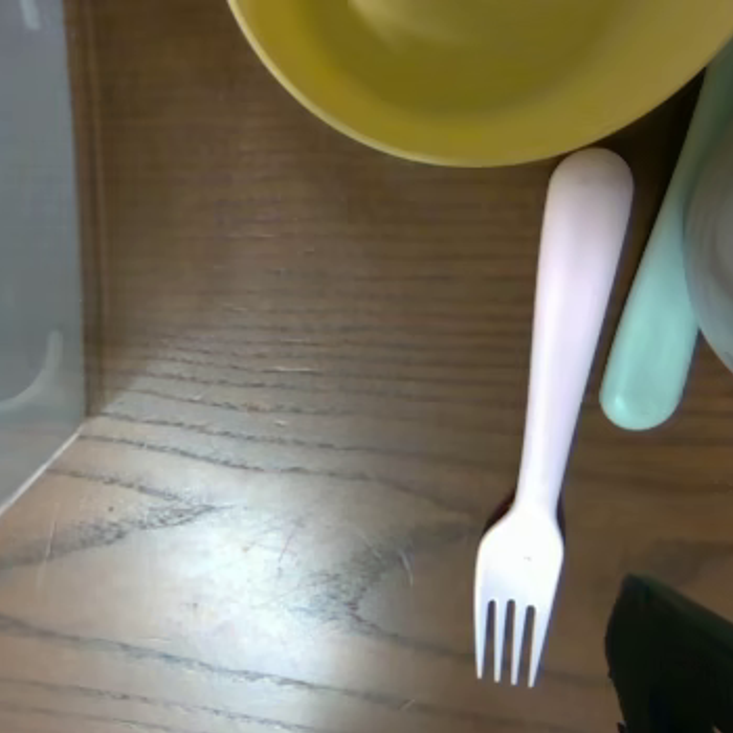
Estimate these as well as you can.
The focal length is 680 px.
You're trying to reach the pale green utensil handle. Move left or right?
Right
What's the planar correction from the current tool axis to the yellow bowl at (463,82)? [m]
0.050 m right, 0.067 m up
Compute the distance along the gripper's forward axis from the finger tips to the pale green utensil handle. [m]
0.102 m
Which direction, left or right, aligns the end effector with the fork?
Right
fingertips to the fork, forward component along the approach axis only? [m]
0.096 m
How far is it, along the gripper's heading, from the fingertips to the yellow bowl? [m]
0.128 m
